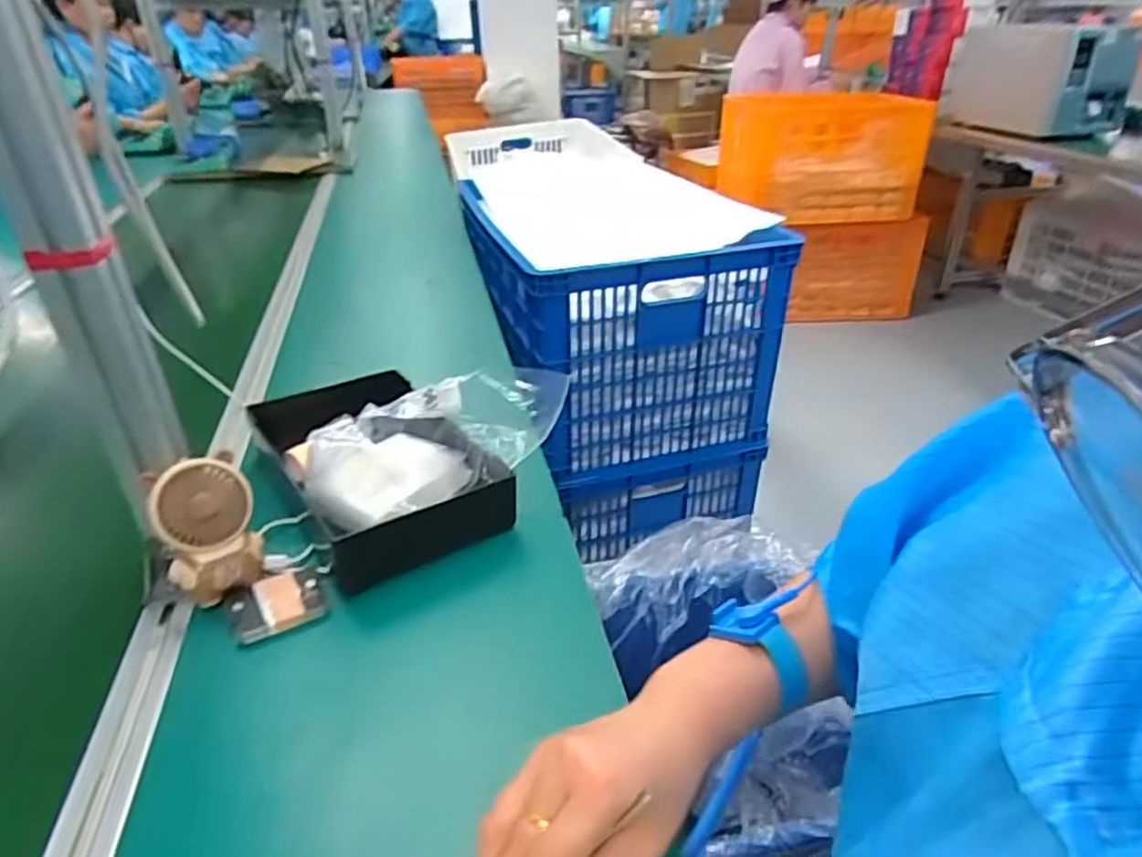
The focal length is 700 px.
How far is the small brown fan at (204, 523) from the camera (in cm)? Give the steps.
Opposite edges: (204, 457), (204, 608)
Actual size: about 11.5 cm
Apparent size = 608 - 457 = 151 px
Distance from the camera = focal length * actual size / apparent size = 700 * 11.5 / 151 = 53.3 cm
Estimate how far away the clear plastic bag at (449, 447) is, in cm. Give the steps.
Opposite edges: (302, 485), (568, 392)
Actual size: about 25.1 cm
Apparent size = sqrt((568 - 302)^2 + (485 - 392)^2) = 282 px
Distance from the camera = focal length * actual size / apparent size = 700 * 25.1 / 282 = 62.3 cm
